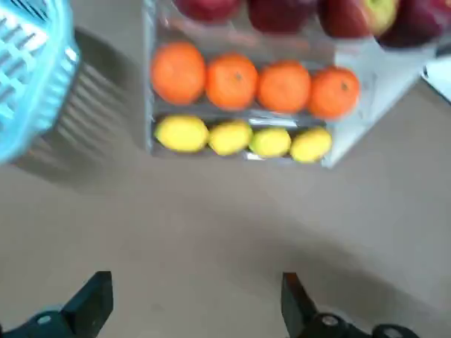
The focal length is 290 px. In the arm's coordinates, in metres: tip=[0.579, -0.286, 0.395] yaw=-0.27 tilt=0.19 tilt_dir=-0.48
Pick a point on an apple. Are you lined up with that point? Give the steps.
Apple: pixel (345, 18)
Spot straight below the gripper: (174, 175)
Error right in the picture ≈ 0.162 m
Error up in the picture ≈ 0.187 m
Picture right, in the arm's axes = (cos(yaw), sin(yaw)) = (cos(-0.27), sin(-0.27)) = (0.964, -0.267)
Picture up, in the arm's axes = (-sin(yaw), cos(yaw)) = (0.267, 0.964)
Move = error right × picture right + error up × picture up = 0.162 × (0.964, -0.267) + 0.187 × (0.267, 0.964) = (0.206, 0.137) m
Goal = tip + move = (0.579, -0.286) + (0.206, 0.137) = (0.785, -0.149) m
Length of the move = √(0.206² + 0.137²) = 0.247 m
Lined up (within 0.02 m)? 0.247 ≥ 0.02, so no
